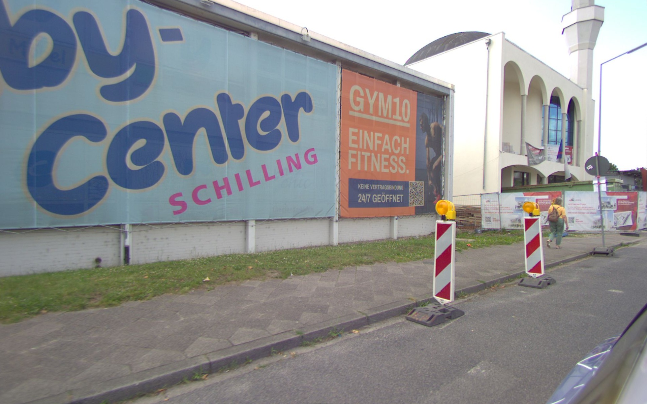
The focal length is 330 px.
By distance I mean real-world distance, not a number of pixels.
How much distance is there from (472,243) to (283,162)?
6.74 metres

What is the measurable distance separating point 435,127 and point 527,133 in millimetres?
16168

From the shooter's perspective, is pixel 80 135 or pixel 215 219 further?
pixel 215 219

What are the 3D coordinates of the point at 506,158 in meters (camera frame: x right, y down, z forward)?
(12.58, -2.60, 22.46)

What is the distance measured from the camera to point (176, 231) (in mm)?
10210

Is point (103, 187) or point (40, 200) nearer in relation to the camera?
point (40, 200)

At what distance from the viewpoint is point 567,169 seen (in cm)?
2987

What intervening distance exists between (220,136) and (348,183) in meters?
5.67

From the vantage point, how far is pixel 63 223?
8311mm

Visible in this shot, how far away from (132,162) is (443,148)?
1496 cm

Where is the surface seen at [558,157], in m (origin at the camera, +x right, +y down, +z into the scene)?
(22.67, -3.71, 31.65)

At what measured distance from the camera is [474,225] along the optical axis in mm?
18390

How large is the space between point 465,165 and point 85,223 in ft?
72.3

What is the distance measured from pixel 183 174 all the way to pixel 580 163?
36.8 meters

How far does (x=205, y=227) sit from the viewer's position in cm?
1073

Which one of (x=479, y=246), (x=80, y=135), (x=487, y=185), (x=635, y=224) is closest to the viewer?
(x=80, y=135)

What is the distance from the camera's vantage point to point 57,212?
323 inches

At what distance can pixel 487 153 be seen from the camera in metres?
22.0

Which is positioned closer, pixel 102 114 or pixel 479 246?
pixel 102 114

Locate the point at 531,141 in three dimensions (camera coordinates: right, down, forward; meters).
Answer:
(18.33, -4.71, 28.85)

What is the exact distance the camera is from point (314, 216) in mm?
12989

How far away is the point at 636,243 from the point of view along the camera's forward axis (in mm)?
12681

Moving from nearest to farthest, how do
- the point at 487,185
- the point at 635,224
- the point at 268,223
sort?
the point at 268,223 → the point at 635,224 → the point at 487,185
